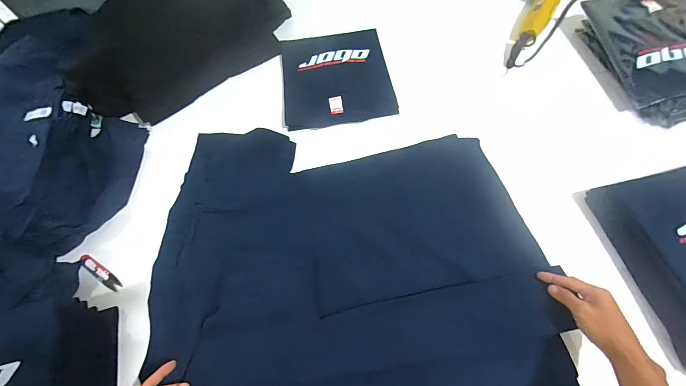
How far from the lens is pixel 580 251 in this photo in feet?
2.09

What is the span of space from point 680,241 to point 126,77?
3.978ft

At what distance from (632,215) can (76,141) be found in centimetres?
120.1

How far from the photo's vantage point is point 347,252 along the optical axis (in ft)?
2.16

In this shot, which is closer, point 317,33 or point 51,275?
point 51,275

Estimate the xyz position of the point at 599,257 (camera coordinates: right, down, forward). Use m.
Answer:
(0.508, 0.127, 0.604)

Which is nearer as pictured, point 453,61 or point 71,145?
point 71,145

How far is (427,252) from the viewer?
2.109 ft

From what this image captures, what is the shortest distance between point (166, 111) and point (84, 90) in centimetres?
18.7

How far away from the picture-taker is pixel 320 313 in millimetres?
578

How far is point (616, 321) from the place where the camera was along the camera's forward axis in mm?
444

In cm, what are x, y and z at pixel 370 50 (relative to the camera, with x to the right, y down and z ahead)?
(7.6, -39.7, 85.1)

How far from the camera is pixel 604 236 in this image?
59.7 centimetres

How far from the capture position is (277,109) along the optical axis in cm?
79.0

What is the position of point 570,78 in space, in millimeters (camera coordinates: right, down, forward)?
(593, -299, 794)

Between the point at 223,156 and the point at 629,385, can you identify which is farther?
the point at 223,156

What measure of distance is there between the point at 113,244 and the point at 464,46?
1.02 meters

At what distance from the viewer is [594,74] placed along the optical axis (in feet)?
2.56

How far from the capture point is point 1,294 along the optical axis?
0.57 meters

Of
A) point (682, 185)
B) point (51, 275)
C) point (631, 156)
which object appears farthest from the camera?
point (631, 156)

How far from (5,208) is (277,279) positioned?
1.825ft

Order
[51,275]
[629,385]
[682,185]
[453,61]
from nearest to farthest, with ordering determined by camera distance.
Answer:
[629,385], [682,185], [51,275], [453,61]

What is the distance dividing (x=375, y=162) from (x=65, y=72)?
2.561ft
